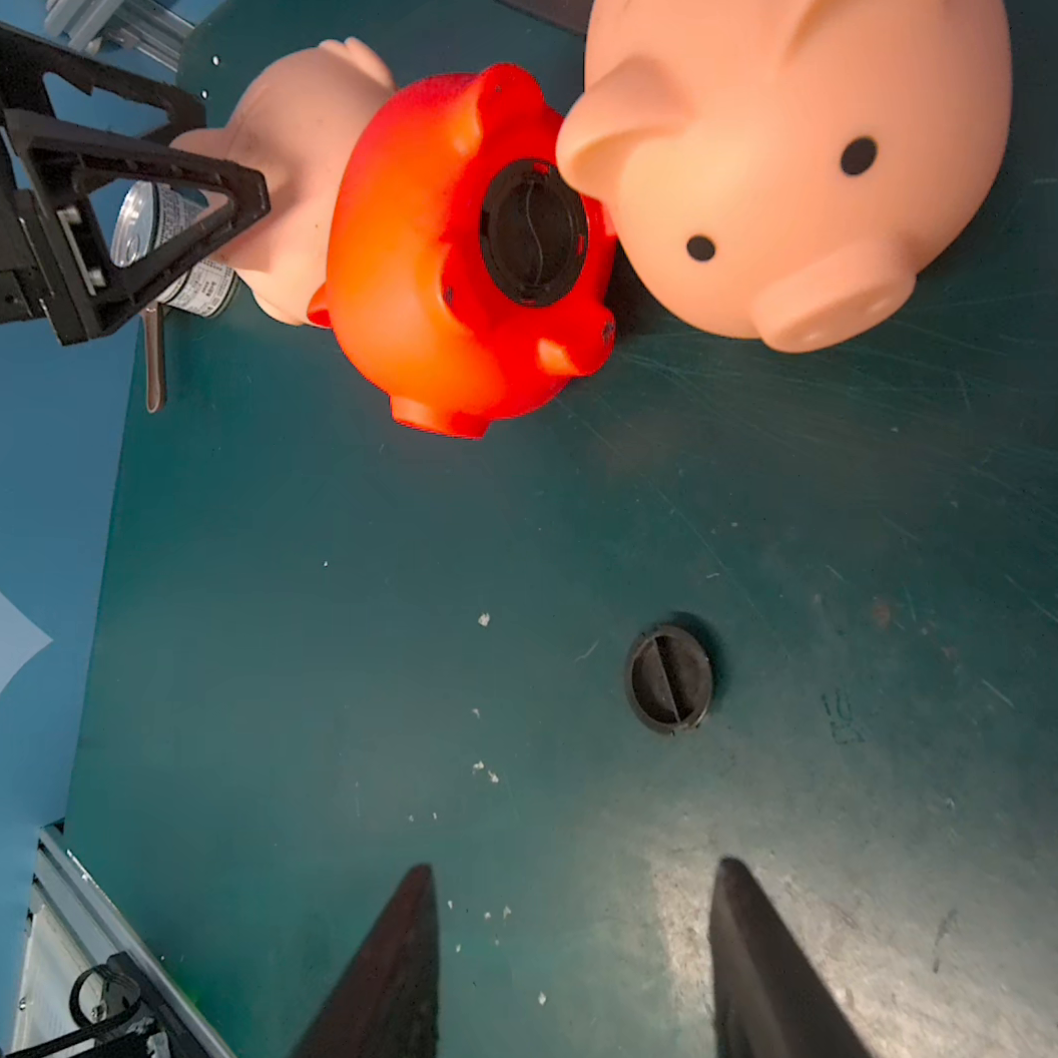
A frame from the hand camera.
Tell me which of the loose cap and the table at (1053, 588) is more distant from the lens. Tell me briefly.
The loose cap, it's more distant.
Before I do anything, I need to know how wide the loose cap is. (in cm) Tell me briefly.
Looks like 3.2 cm.
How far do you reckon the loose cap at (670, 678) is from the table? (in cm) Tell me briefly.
The distance is about 11.6 cm.
